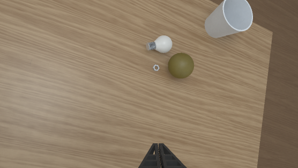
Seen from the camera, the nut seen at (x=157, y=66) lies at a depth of 0.436 meters.
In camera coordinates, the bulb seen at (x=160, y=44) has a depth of 0.414 meters.
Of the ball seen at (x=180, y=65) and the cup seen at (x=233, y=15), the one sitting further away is the cup.
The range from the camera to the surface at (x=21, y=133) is 0.333 meters.
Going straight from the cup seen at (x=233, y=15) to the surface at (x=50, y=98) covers 0.458 meters.
